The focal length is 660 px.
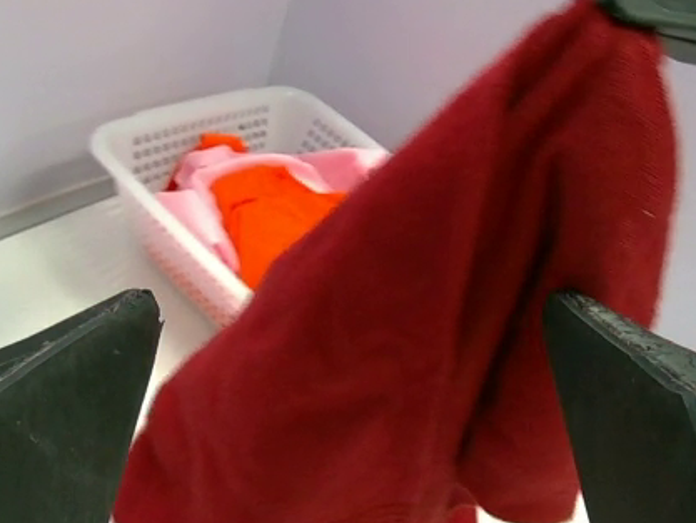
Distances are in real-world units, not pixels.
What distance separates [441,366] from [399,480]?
4.0cm

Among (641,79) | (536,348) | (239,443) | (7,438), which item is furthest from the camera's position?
(239,443)

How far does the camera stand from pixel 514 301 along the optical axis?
144 mm

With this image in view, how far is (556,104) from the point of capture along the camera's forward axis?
123 millimetres

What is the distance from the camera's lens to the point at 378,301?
0.496ft

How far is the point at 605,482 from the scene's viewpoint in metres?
0.11

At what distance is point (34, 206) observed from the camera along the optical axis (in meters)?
0.61

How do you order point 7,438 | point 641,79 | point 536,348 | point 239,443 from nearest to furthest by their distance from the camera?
point 7,438 → point 641,79 → point 536,348 → point 239,443

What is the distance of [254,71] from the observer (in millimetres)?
773

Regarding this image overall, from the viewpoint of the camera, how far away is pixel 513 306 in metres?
0.14

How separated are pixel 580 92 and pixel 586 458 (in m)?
0.07

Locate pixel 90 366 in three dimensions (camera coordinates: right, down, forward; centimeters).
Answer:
(-4.6, 1.9, 11.8)

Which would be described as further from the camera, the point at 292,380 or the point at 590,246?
the point at 292,380

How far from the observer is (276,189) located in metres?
0.58

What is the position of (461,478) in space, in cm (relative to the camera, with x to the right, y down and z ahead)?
(3.1, 5.8, 17.8)

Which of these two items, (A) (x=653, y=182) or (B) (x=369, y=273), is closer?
(A) (x=653, y=182)

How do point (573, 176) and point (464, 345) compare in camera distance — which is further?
point (464, 345)

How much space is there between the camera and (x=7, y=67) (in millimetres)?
509

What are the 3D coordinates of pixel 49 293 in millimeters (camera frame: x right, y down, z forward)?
(-241, 25, 537)

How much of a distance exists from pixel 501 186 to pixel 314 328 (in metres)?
0.06

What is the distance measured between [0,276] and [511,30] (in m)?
0.50

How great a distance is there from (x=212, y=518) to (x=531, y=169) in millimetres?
130

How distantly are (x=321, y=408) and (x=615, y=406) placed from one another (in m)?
0.08
